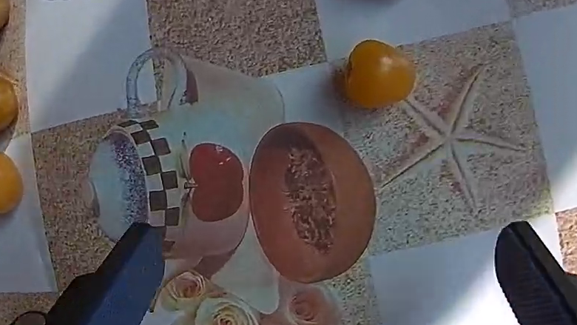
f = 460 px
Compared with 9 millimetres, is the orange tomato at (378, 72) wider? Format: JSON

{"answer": true}

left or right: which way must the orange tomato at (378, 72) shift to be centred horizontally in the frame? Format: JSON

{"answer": "left"}

